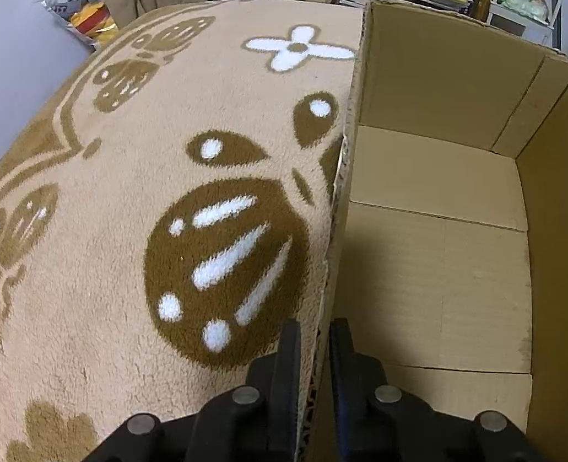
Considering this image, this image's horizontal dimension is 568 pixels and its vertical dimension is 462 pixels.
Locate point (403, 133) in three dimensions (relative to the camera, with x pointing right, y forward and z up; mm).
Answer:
(89, 238, 74)

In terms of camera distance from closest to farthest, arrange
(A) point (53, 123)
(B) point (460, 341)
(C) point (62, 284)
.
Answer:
(B) point (460, 341) → (C) point (62, 284) → (A) point (53, 123)

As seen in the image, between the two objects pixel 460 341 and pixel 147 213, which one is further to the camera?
pixel 147 213

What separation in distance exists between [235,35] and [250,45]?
3.6cm

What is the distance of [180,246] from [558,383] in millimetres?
245

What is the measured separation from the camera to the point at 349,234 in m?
0.210

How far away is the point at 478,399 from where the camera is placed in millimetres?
158

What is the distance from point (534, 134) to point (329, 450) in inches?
9.96

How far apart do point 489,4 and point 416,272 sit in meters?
0.923

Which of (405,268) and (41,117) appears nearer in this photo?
(405,268)

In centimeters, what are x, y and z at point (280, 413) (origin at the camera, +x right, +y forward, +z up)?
(-0.1, 7.2, -4.3)

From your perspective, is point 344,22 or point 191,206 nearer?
point 191,206

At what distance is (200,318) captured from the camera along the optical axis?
0.640ft

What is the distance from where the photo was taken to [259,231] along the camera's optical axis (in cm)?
21.6

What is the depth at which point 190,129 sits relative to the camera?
264 mm

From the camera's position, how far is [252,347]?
7.35 inches

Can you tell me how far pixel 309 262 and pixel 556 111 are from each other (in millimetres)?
198

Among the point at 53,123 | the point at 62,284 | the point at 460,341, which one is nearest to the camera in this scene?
the point at 460,341

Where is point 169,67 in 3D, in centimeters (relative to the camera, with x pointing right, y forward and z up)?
(-12.6, 32.2, 17.5)

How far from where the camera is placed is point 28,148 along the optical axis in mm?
304

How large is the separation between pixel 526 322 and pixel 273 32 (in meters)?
0.364

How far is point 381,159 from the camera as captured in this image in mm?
231

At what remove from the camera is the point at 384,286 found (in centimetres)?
19.3
